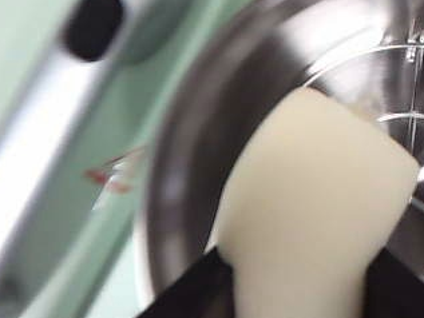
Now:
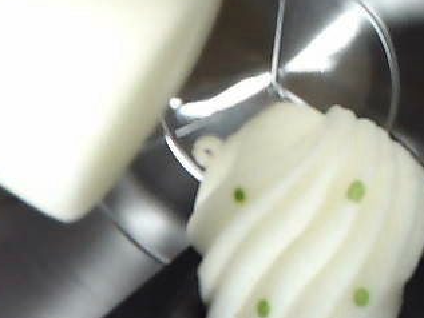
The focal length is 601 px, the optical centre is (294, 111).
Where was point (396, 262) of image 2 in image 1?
moved
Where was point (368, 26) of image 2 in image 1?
out of view
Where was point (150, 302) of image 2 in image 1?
on the gripper
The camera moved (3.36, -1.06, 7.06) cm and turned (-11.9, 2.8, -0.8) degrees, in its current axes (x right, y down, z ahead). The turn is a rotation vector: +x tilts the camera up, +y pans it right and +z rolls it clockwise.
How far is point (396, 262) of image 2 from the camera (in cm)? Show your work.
Match in image 1: it moved, so can't triangulate
Estimated depth ~ 9.8 cm
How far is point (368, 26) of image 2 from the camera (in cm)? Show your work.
Match in image 1: out of view, so can't triangulate
Estimated depth ~ 15.4 cm
